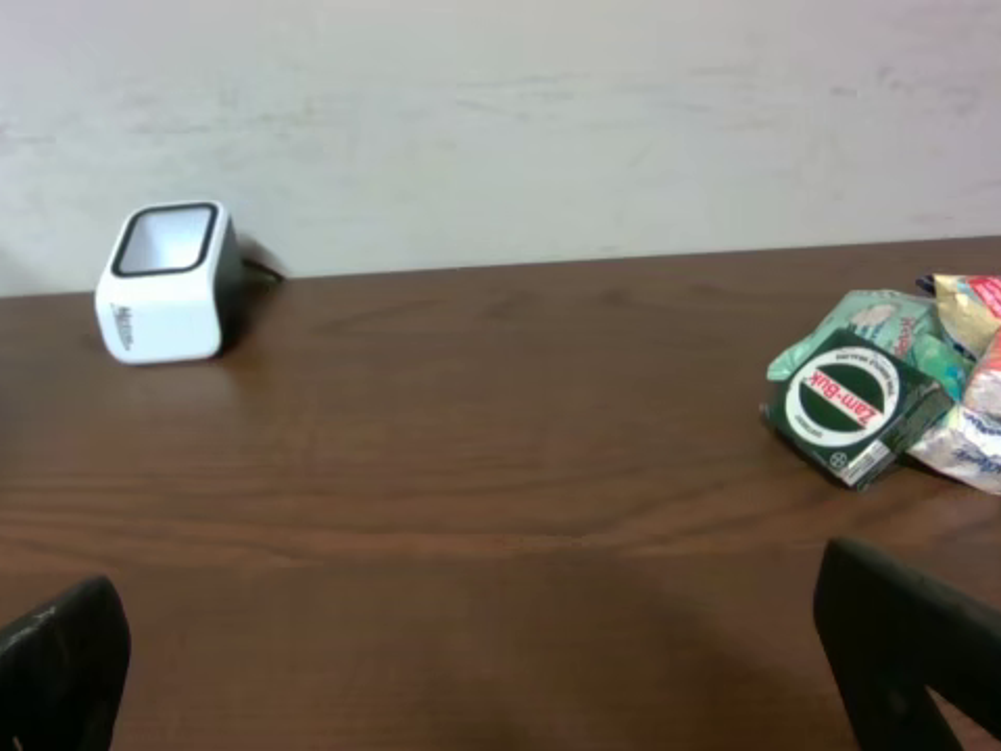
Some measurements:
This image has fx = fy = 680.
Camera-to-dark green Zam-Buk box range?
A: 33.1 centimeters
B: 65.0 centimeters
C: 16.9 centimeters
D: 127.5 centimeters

A

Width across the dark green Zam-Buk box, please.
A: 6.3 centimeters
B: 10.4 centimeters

A

